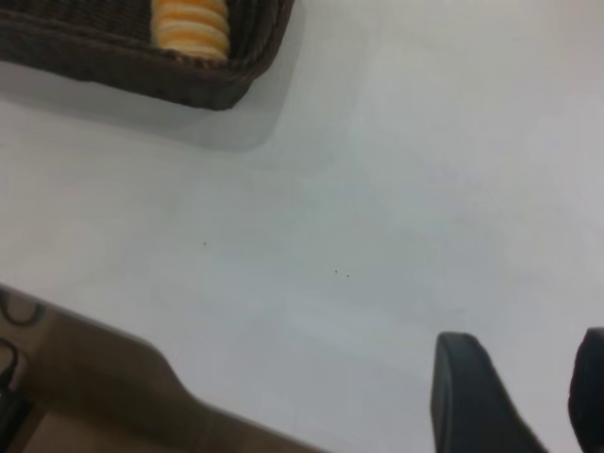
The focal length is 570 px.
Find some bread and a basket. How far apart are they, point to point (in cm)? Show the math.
Bread: pixel (191, 26), depth ≈ 46.1 cm
Basket: pixel (113, 56), depth ≈ 41.2 cm
Offset across the image ≈ 6.0 cm
Depth offset = 46.1 - 41.2 = 4.9 cm
Total distance = sqrt(offset across the image^2 + depth offset^2) = sqrt(6.0^2 + 4.9^2) = 7.7 cm
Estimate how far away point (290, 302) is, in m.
0.432
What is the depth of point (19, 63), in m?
0.494
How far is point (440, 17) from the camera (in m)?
0.577
